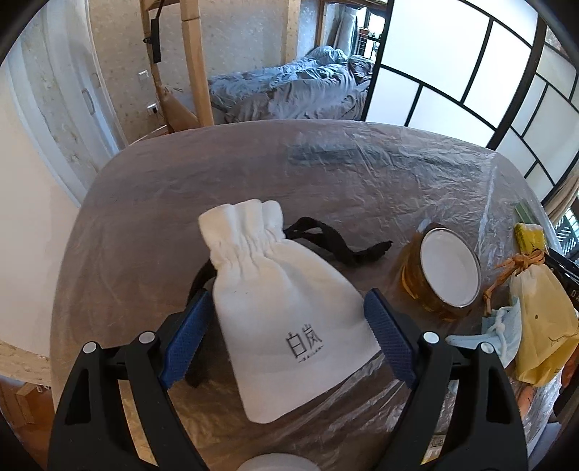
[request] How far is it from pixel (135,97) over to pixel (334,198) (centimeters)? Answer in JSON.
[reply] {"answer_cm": 226.5}
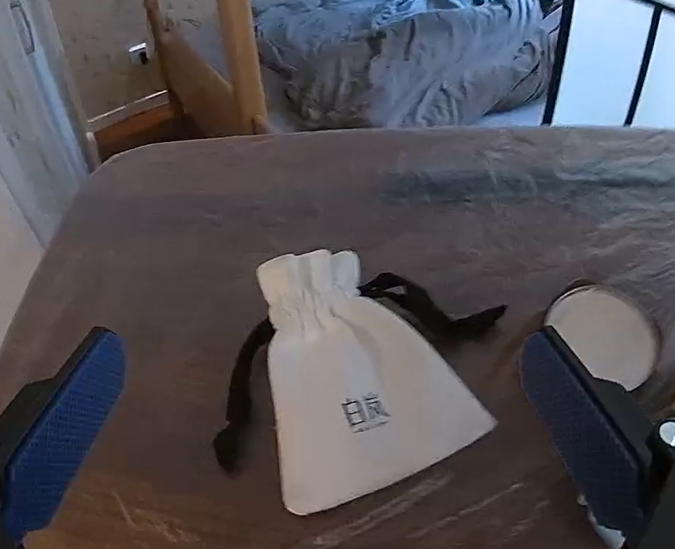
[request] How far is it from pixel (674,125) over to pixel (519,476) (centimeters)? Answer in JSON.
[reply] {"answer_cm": 118.1}
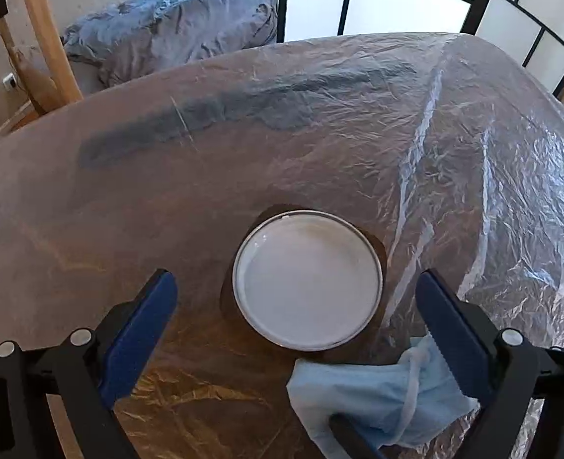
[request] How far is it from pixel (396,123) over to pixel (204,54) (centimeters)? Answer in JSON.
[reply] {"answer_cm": 114.2}
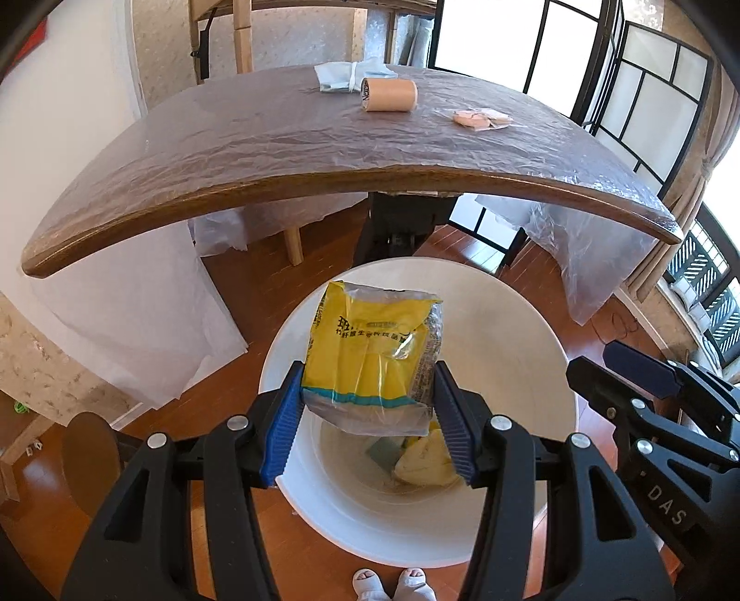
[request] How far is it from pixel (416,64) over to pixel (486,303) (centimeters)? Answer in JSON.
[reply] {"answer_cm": 331.9}
